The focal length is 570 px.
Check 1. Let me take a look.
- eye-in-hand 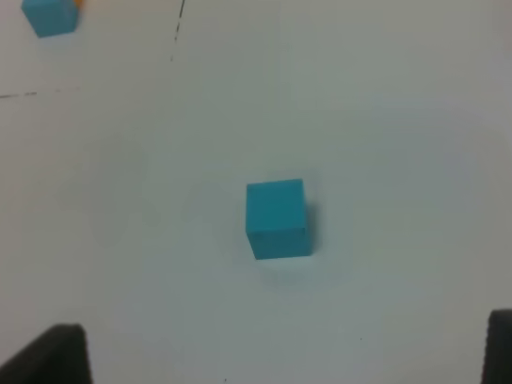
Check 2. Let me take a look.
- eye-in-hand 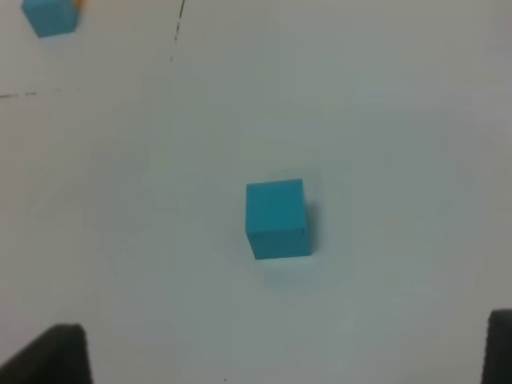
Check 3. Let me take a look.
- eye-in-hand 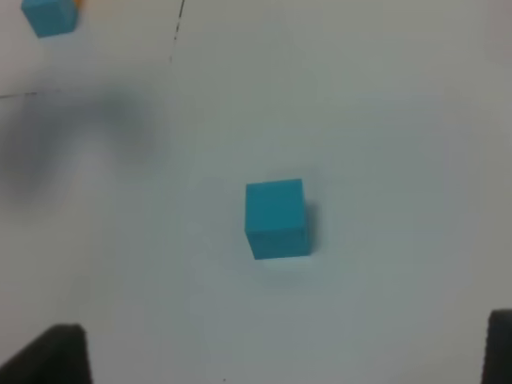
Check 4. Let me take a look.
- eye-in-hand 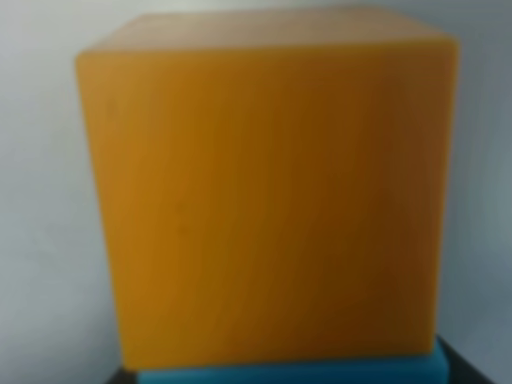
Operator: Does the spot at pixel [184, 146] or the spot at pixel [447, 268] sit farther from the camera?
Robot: The spot at pixel [447, 268]
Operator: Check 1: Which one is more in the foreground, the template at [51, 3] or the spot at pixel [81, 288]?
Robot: The spot at pixel [81, 288]
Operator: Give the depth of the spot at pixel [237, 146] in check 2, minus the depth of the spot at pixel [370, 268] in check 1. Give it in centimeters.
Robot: 8.8 centimeters
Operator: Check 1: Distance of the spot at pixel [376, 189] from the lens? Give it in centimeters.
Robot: About 43.8 centimeters
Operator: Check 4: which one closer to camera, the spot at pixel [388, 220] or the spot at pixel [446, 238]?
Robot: The spot at pixel [388, 220]
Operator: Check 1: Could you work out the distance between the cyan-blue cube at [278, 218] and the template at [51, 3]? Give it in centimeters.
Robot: About 36.9 centimeters
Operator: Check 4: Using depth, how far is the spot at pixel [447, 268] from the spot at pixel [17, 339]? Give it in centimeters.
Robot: About 9.7 centimeters
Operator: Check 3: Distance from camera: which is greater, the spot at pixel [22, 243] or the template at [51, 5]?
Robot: The template at [51, 5]
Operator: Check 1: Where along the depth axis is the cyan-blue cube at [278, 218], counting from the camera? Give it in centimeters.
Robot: About 38.6 centimeters
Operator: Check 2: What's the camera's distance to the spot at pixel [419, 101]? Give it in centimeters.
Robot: About 48.2 centimeters
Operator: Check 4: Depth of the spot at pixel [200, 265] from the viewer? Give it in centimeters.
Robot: About 8.0 centimeters
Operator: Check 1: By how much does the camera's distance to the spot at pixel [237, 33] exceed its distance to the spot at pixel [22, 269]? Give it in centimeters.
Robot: About 13.7 centimeters
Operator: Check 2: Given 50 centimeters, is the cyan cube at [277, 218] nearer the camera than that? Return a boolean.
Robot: True
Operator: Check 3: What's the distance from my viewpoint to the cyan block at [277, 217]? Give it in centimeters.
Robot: About 38.6 centimeters
